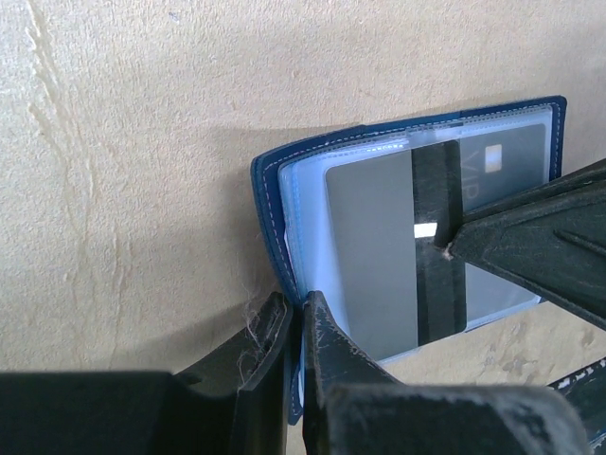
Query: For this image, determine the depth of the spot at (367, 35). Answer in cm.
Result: 14.5 cm.
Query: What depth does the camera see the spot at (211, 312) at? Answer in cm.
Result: 14.8 cm.
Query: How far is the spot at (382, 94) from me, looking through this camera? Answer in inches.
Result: 6.0 in.
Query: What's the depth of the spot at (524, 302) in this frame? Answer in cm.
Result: 19.7 cm.
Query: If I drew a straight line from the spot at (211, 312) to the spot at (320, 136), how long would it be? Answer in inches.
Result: 2.9 in.
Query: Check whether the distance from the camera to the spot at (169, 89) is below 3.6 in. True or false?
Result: False.
